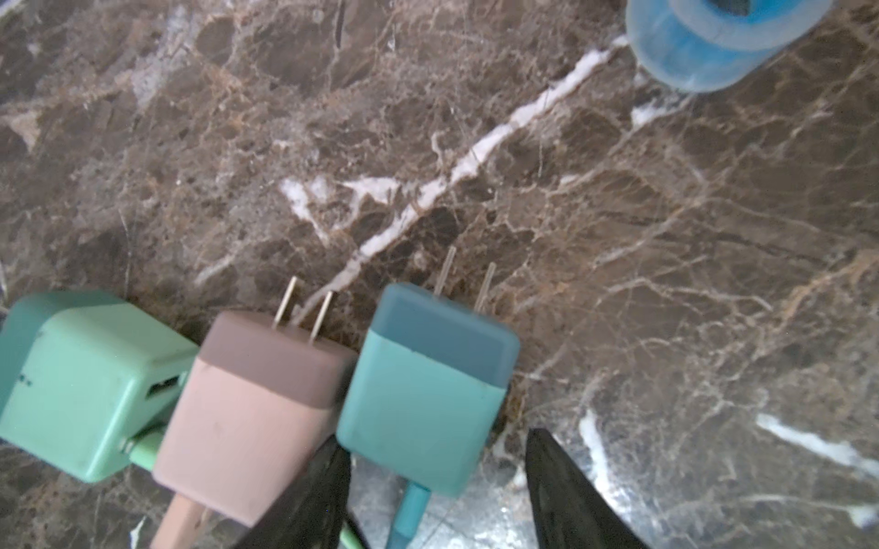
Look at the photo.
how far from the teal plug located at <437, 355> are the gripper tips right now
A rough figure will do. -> about 3 cm
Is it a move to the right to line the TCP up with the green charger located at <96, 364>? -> no
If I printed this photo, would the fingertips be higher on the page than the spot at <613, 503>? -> yes
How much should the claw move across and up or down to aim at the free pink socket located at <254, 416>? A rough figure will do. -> left by 5 cm, up by 2 cm
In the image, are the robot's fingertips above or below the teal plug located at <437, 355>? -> below
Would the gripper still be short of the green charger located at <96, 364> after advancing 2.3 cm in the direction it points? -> no
